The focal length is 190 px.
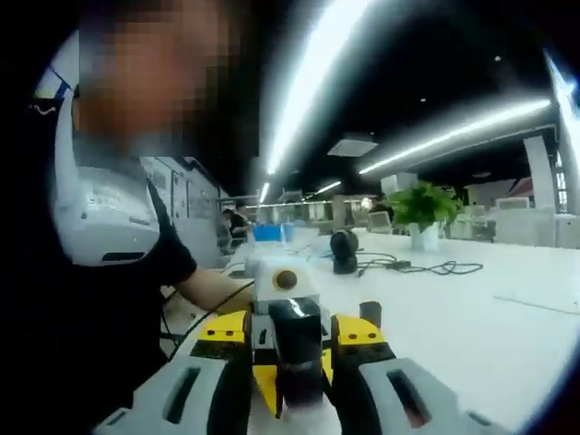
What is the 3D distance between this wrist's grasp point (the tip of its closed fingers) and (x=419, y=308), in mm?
289

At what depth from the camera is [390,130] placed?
315.2 centimetres

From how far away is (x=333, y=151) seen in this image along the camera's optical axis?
13.342 ft

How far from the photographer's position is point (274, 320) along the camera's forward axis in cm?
9.1

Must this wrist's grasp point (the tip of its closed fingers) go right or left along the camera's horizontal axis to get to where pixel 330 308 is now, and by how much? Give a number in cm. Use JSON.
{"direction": "right", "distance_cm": 5.2}

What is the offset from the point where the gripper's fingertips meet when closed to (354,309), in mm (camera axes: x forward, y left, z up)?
(212, -99, -113)

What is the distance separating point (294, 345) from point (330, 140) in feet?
13.82

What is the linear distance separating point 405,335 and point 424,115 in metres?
3.66

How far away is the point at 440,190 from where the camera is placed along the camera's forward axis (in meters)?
0.64

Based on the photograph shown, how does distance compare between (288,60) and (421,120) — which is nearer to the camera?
(288,60)

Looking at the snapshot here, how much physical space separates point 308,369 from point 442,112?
12.546ft

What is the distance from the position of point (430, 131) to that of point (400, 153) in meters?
1.00

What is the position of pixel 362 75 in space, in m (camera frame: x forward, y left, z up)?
(1.858, -0.829, 1.946)

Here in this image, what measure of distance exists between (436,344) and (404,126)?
388.7 centimetres

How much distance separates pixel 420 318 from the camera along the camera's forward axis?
0.25 meters

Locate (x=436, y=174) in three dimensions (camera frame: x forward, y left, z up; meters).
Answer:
(3.961, -3.599, 1.294)

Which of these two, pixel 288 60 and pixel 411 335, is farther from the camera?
pixel 288 60

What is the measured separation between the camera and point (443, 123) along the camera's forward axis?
248.1 centimetres

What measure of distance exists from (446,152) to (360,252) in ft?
15.03

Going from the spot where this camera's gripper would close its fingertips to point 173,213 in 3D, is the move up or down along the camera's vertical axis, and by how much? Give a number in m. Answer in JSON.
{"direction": "up", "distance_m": 0.217}

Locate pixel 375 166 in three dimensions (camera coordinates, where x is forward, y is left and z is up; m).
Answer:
(4.552, -1.995, 1.496)

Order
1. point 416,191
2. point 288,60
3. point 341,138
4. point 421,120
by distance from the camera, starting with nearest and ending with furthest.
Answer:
point 416,191 → point 288,60 → point 421,120 → point 341,138

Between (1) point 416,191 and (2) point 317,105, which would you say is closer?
(1) point 416,191

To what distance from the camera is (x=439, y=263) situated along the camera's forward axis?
1.713 feet

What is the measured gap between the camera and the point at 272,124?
10.269ft

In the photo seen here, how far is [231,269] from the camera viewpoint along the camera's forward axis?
0.73m

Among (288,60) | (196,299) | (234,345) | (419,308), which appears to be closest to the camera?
(234,345)
